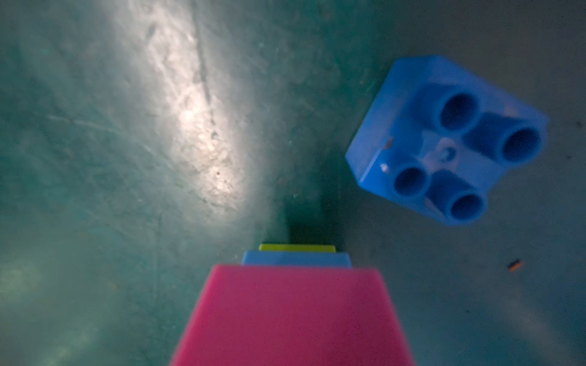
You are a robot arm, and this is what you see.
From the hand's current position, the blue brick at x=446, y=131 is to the right.
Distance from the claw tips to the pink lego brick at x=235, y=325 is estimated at 5.5 cm.
